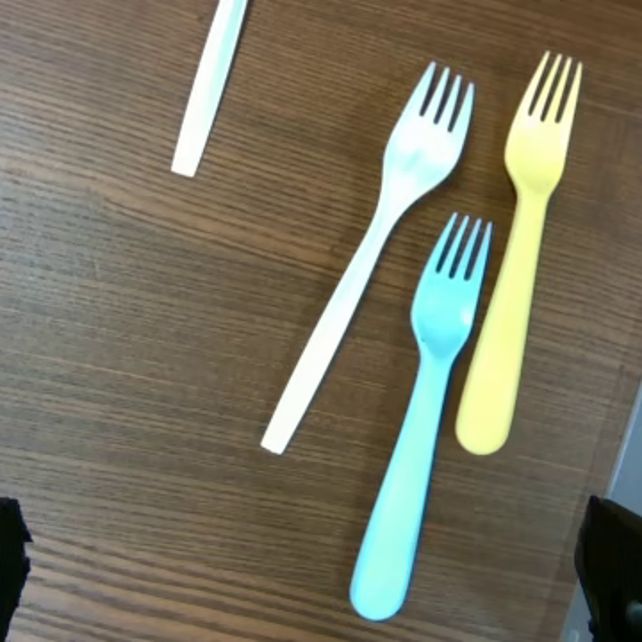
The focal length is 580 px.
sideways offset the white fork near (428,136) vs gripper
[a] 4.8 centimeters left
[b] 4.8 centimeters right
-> [b]
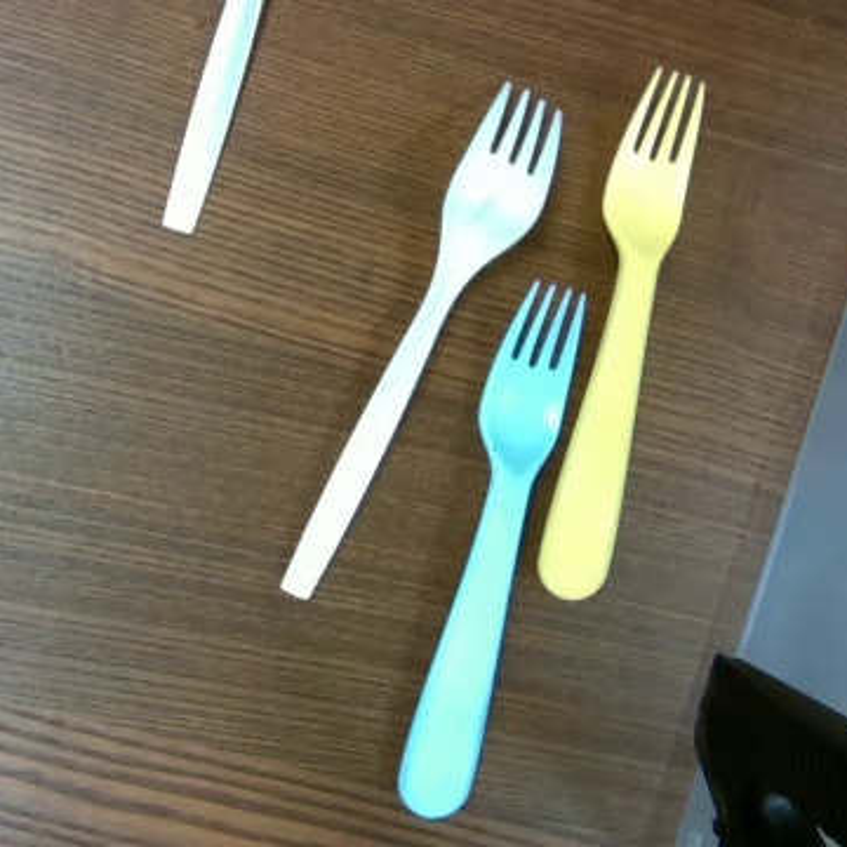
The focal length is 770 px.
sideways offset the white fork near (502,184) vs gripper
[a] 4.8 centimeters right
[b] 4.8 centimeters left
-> [a]
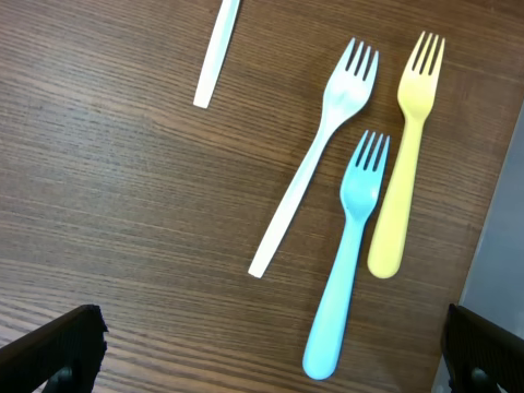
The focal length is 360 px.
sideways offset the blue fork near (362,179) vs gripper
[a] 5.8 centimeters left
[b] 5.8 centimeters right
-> [b]
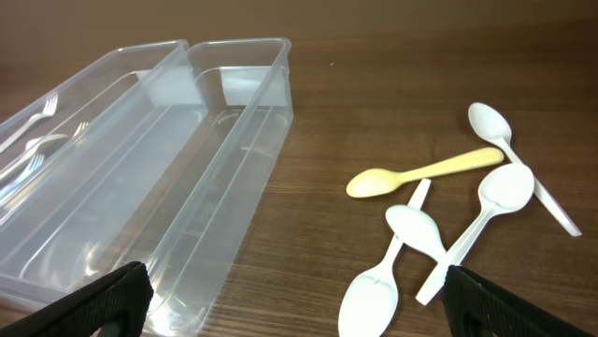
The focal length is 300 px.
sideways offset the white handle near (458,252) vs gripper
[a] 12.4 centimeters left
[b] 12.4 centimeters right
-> [b]
